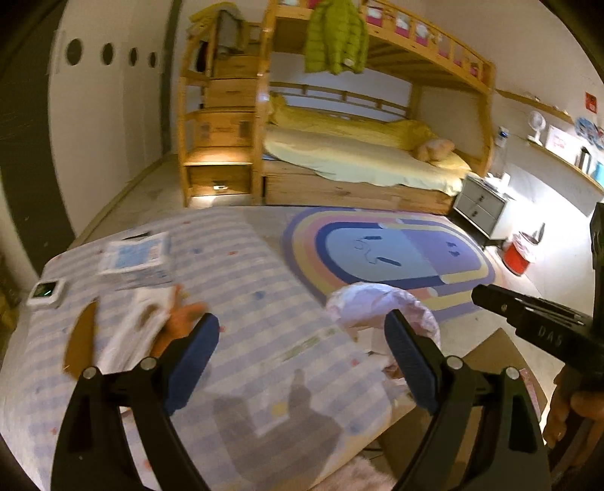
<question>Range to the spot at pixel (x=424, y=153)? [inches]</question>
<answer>The camera is 69.5 in from the spot at pixel (x=424, y=153).</answer>
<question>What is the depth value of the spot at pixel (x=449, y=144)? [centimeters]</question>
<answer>About 164.5 cm from the camera.</answer>
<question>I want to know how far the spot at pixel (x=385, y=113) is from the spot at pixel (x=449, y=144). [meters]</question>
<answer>My estimate is 1.084 m.</answer>
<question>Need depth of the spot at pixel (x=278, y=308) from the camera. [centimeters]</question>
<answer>I'd say 27.9 cm.</answer>
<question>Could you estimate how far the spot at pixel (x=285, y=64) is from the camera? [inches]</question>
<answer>Close to 74.5 in.</answer>
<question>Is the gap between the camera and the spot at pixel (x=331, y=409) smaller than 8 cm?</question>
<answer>No.</answer>
